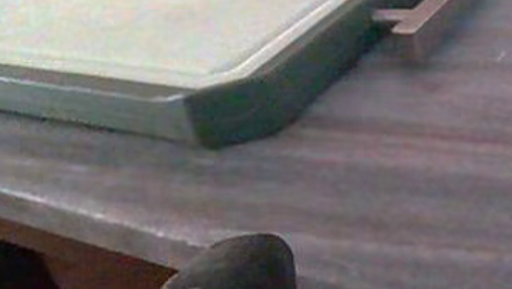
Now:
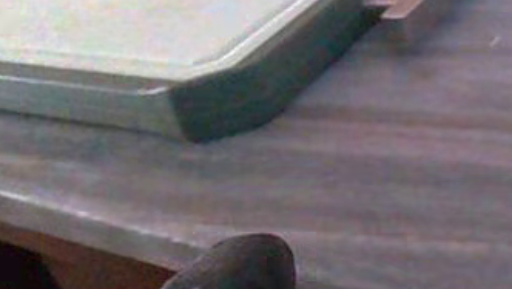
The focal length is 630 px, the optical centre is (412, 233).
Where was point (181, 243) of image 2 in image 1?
[195, 246]
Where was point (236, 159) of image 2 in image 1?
[248, 166]
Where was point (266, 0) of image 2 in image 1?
[278, 12]
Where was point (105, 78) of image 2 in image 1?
[121, 84]
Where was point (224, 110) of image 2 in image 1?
[237, 118]
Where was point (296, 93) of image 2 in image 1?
[307, 103]
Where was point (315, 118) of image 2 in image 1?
[325, 127]
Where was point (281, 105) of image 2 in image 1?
[292, 115]
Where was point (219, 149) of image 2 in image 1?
[232, 155]
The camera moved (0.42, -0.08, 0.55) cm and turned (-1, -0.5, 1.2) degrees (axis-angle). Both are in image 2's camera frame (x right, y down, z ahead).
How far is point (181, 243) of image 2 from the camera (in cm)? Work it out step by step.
Same point in image 1: (195, 246)
Lens distortion: small
Without the rotation = (195, 246) rotated by (1, 0.5, -1.2) degrees = (201, 239)
Disparity in x = 201 - 181 = 20 px
Pixels from centre = 201 - 412 = -211 px
Depth = (focal length · move right - pixels from centre · move ahead) / disparity = (630 · 0.42 - (-211) · 0.55) / 20 = (264.6 - (-116.05)) / 20 = 380.65 / 20 = 19.0 cm
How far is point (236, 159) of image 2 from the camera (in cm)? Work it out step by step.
Same point in image 1: (248, 166)
Lens distortion: small
Without the rotation = (248, 166) rotated by (1, 0.5, -1.2) degrees = (252, 158)
Disparity in x = 252 - 236 = 16 px
Pixels from centre = 252 - 412 = -160 px
Depth = (focal length · move right - pixels from centre · move ahead) / disparity = (630 · 0.42 - (-160) · 0.55) / 16 = (264.6 - (-88)) / 16 = 352.6 / 16 = 22.0 cm
